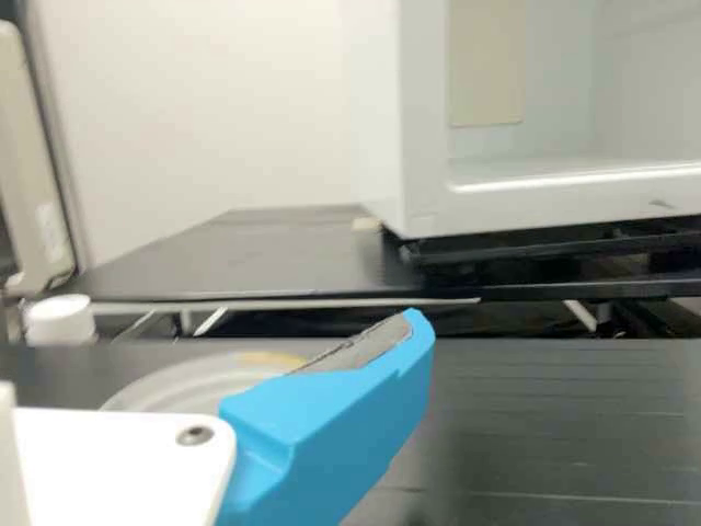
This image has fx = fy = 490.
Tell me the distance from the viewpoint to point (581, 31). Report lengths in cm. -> 56.7
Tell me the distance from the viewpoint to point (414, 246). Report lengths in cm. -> 40.6
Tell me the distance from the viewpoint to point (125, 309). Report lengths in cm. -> 44.5
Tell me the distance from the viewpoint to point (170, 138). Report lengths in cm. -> 94.7
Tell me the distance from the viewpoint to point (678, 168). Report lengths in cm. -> 39.1
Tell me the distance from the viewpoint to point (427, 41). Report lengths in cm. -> 34.8
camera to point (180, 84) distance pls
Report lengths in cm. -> 91.6
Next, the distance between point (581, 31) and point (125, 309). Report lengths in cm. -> 57.0
